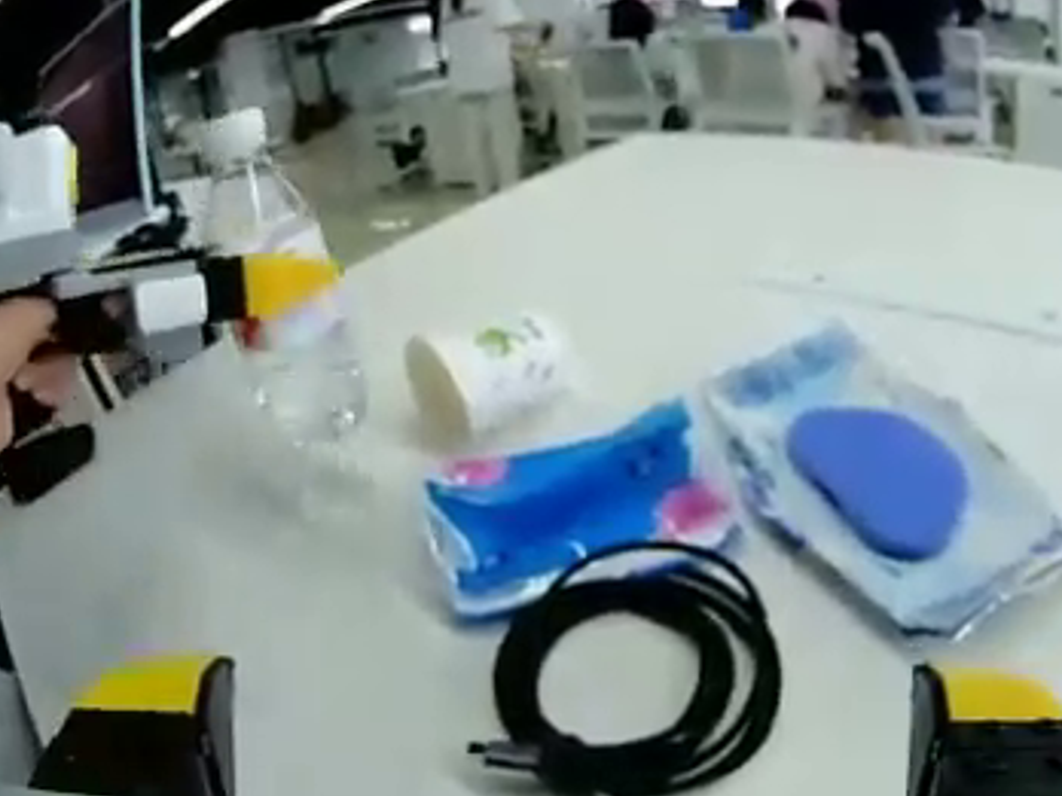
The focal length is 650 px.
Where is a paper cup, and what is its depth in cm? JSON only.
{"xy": [477, 376], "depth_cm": 35.1}
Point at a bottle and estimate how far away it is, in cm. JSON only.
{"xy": [309, 382], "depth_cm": 30.2}
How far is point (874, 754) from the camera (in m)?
0.177
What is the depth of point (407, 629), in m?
0.266
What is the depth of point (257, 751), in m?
0.214
